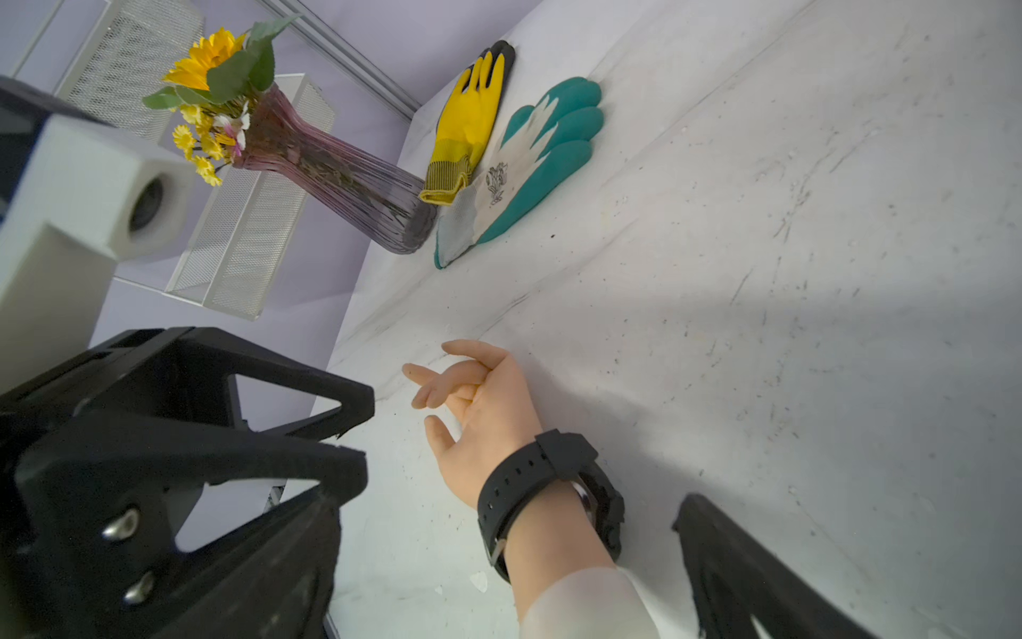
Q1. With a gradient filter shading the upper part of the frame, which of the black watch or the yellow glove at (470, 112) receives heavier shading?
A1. The yellow glove

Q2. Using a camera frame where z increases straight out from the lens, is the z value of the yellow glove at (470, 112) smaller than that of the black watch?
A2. No

